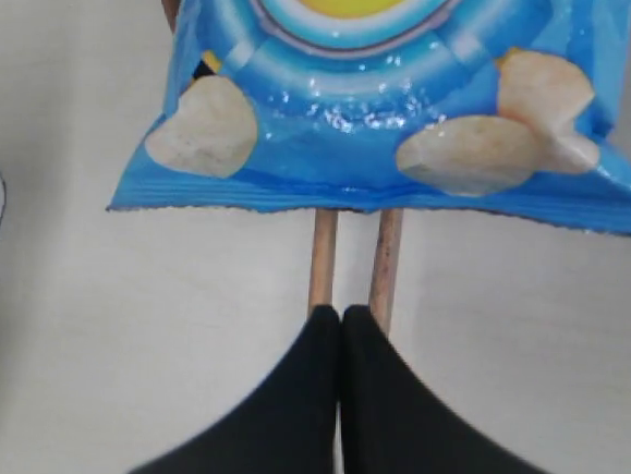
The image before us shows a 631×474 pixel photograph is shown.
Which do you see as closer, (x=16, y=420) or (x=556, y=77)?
(x=556, y=77)

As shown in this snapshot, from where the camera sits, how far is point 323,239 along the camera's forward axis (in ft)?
0.564

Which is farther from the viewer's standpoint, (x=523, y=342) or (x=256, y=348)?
(x=256, y=348)

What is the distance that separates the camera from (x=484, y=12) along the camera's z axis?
0.102 meters

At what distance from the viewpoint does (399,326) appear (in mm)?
166

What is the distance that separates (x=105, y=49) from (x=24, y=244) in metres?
0.082

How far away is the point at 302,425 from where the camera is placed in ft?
0.232

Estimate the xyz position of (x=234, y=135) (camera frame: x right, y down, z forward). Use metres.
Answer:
(-0.019, -0.023, 0.123)

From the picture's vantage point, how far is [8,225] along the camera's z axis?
8.55 inches

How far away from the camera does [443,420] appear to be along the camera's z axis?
0.074 m

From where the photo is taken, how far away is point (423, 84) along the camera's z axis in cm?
10.7

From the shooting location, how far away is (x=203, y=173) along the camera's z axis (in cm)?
13.1

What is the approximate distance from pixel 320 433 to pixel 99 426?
0.166 metres

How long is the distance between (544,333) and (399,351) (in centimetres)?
4.2

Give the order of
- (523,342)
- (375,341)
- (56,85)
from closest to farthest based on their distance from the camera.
(375,341)
(523,342)
(56,85)

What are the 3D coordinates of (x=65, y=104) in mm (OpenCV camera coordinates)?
(-95, -51, 205)

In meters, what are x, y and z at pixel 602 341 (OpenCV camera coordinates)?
(0.078, 0.028, 0.148)

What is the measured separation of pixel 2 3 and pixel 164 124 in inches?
5.42

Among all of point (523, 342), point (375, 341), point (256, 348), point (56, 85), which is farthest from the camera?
point (56, 85)

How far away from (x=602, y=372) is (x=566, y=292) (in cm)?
2.3

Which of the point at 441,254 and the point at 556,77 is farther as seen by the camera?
the point at 441,254

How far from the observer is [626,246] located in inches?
5.67

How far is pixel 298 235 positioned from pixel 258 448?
0.376ft
